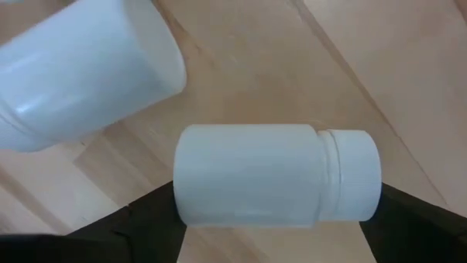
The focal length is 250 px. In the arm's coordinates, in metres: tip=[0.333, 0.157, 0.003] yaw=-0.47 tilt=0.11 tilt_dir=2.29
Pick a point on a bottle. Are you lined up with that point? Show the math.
Bottle: pixel (276, 174)
Going straight down, the gripper lands at: (272, 183)
Offset right in the image ~ 0.001 m
Offset up in the image ~ 0.016 m
Image right, in the arm's axes = (cos(yaw), sin(yaw)) = (cos(-0.47), sin(-0.47)) = (0.892, -0.453)
Image up, in the arm's axes = (-sin(yaw), cos(yaw)) = (0.453, 0.892)
Move = offset right * image right + offset up * image up = 0.001 * (0.892, -0.453) + 0.016 * (0.453, 0.892) = (0.008, 0.014) m
Target = tip + move = (0.333, 0.157) + (0.008, 0.014) = (0.341, 0.171) m
Length of the move = sqrt(0.008**2 + 0.014**2) = 0.016 m
Lined up (within 0.02 m)? 0.016 < 0.02, so yes
